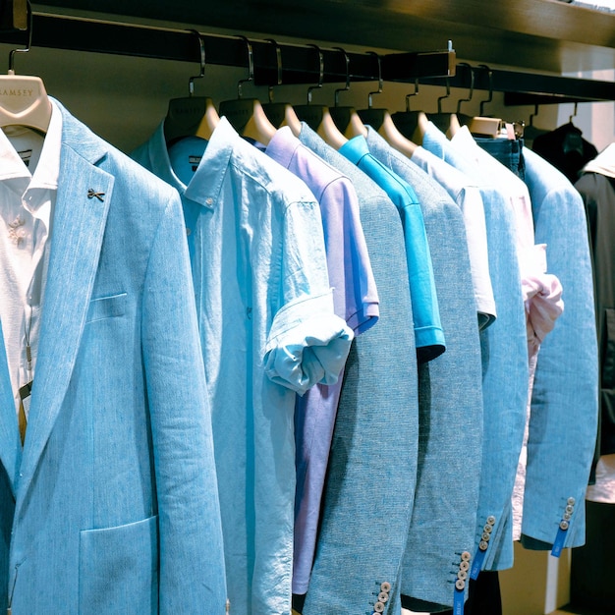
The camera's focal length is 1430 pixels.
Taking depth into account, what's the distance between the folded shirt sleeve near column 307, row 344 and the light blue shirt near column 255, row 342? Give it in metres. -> ~0.11 m
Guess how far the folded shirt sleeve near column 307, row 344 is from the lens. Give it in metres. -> ~1.90 m
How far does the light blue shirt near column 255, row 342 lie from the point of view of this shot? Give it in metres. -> ~1.99 m
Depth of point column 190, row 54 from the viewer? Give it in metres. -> ~2.05 m
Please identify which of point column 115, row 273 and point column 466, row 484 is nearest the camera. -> Point column 115, row 273
